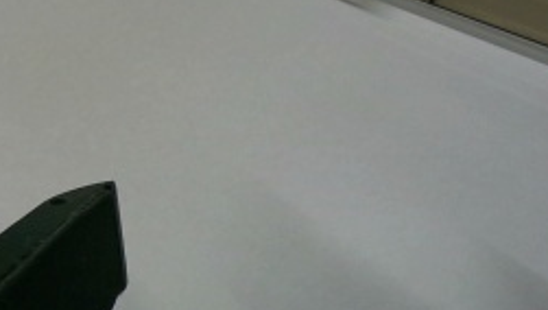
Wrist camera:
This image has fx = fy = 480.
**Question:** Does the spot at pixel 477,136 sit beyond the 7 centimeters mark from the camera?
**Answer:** yep

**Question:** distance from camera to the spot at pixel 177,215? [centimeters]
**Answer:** Its depth is about 14.5 centimeters.

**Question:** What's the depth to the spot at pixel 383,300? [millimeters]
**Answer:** About 116 millimeters from the camera.

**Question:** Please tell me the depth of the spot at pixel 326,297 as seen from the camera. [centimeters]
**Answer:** The depth is 12.0 centimeters.

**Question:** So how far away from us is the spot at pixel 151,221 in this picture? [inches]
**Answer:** The depth is 5.8 inches.

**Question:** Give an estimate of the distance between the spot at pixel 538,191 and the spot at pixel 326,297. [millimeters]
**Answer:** Approximately 64 millimeters.

